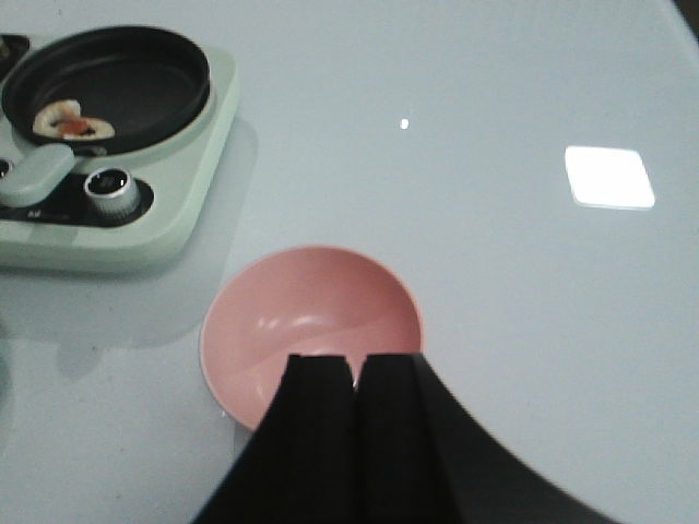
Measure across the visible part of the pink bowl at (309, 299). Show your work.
Actual size ≈ 13.7 cm
Opposite edges: (202, 369), (397, 278)
Apparent size = √((397 - 202)² + (369 - 278)²) = 215 px
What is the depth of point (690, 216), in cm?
47.3
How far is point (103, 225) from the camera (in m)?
0.378
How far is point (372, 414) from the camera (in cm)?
9.3
